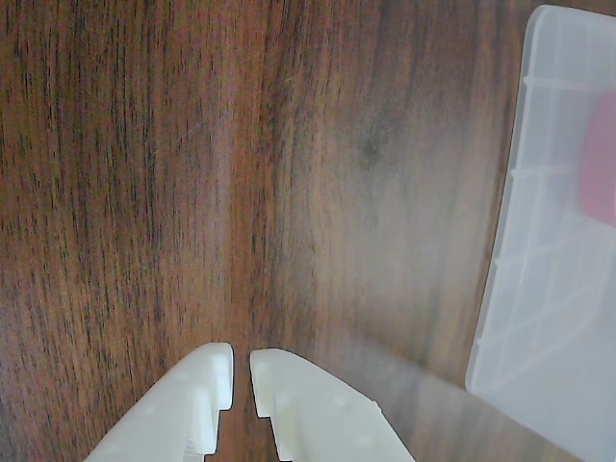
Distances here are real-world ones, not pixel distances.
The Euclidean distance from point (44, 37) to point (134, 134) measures 4 cm.
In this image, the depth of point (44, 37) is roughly 10 cm.
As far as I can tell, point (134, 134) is 13 cm from the camera.
